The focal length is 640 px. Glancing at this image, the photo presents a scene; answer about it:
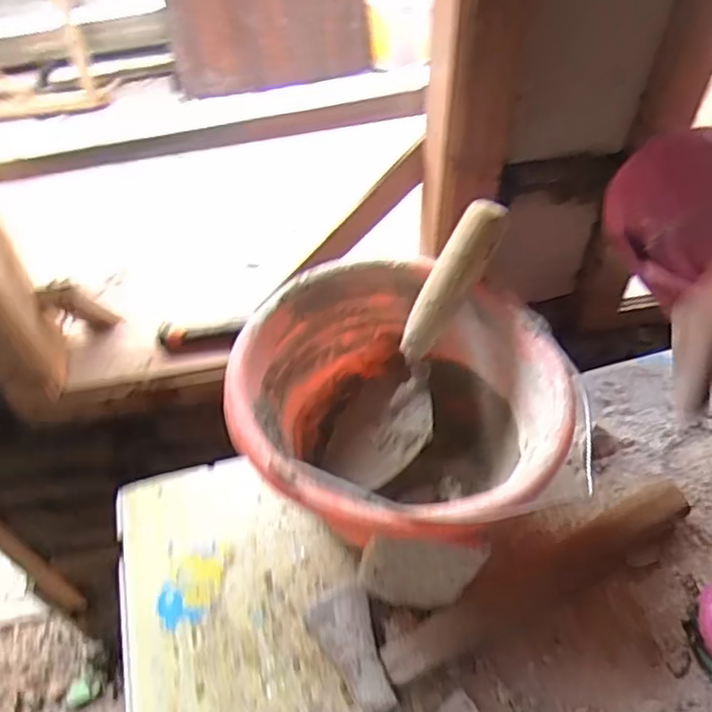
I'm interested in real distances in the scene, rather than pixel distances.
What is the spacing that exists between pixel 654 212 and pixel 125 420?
583 millimetres

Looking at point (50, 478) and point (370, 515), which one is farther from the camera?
point (50, 478)

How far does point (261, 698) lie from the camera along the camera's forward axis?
1.559 feet

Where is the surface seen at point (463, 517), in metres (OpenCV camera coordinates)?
(0.066, 0.099, 0.389)

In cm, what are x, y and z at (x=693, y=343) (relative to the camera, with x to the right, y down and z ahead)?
(16.4, -0.6, 31.0)

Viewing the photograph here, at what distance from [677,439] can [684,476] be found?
3.6cm

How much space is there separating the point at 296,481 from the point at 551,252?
475 mm

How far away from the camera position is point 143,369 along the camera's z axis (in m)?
0.698

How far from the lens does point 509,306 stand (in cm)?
49.4

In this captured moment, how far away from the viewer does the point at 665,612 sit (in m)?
0.503

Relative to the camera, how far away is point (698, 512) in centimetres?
55.4

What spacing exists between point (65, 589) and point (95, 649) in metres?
0.236

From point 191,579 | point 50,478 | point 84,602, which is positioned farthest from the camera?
point 84,602

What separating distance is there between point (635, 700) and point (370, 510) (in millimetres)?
258

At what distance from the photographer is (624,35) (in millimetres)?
506

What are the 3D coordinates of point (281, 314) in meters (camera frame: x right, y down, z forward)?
(-0.060, -0.034, 0.517)

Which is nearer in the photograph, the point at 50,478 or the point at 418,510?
the point at 418,510

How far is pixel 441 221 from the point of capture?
2.162 feet

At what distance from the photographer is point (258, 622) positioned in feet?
1.684

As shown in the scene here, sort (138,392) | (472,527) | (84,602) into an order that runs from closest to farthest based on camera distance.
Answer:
1. (472,527)
2. (138,392)
3. (84,602)

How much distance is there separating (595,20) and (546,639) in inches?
18.81

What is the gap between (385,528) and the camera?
39.2 centimetres

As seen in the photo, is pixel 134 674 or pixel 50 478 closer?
pixel 134 674
